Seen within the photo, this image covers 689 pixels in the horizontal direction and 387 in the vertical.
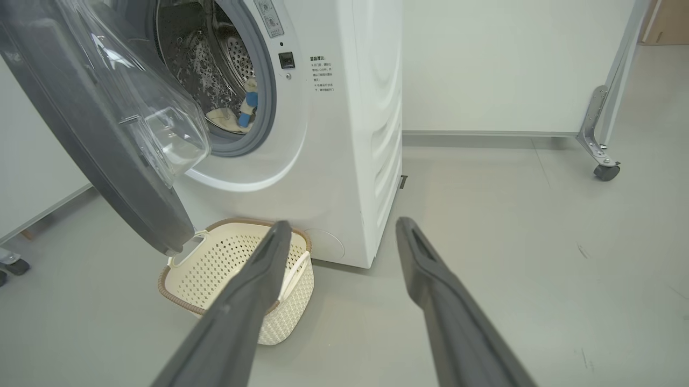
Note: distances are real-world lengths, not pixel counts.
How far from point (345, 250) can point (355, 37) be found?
40.1 centimetres

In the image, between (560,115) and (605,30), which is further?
(560,115)

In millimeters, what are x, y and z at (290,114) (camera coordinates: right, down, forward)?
(-85, -126, 429)

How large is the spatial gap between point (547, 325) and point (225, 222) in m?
0.688

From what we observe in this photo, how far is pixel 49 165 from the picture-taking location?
37.42 inches

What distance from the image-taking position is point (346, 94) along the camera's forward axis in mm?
362

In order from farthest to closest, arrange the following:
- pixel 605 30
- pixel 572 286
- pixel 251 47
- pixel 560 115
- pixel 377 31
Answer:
pixel 560 115, pixel 605 30, pixel 572 286, pixel 377 31, pixel 251 47

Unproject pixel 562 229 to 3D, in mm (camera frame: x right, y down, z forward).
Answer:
(543, 91, 649)

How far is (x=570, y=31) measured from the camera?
72.4cm

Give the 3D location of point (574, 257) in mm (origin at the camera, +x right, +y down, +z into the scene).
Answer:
(514, 145, 580)

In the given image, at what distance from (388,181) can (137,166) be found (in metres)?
0.520

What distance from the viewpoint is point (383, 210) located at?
660 mm

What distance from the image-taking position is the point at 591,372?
403 mm

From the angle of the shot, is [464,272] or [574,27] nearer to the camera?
[464,272]

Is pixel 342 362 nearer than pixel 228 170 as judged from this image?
Yes

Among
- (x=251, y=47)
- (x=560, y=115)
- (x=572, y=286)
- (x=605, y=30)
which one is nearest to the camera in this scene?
(x=251, y=47)

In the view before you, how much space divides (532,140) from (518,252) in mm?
612

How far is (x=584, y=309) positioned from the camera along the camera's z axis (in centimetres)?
48.5

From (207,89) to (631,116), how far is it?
1.565m

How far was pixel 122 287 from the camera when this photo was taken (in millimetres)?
689

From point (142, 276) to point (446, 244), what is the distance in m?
0.808

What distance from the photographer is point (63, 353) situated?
1.811 ft

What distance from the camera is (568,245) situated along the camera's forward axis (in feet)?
1.994
